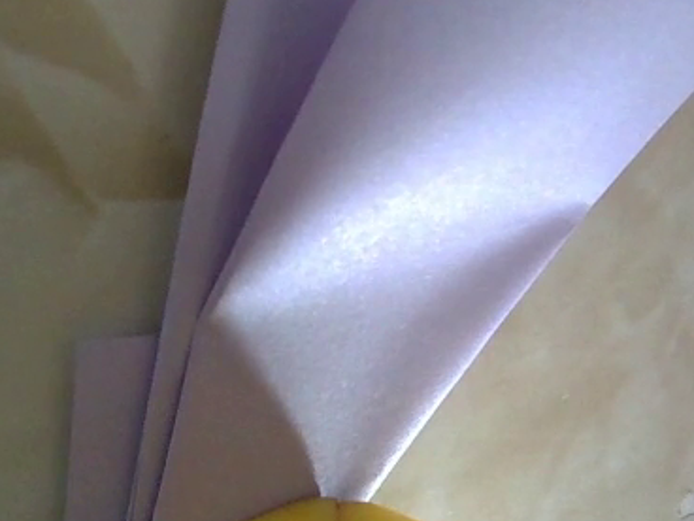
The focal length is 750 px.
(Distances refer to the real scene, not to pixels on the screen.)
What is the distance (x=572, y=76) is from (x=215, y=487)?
0.07 m

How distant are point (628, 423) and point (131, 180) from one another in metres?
0.10

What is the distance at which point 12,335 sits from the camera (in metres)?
0.07

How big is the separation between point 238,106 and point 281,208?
0.037 ft

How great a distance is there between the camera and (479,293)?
9.6cm

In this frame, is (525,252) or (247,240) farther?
(525,252)

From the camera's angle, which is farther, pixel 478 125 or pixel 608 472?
pixel 608 472

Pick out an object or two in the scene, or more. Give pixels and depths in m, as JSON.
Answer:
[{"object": "paper", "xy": [476, 170], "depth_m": 0.089}]

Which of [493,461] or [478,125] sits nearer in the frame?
[478,125]

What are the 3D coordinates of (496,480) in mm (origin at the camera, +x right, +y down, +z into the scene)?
(22, 33, 110)

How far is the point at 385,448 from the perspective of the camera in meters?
0.09

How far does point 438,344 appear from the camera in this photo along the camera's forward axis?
0.09 meters

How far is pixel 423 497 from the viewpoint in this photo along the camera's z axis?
102mm

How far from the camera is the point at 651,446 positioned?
13.2cm

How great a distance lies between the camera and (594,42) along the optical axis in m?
0.10

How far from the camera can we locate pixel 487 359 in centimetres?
10.2

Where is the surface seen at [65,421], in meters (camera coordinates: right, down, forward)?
(-0.027, 0.016, 0.071)

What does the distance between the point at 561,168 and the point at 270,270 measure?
44 millimetres
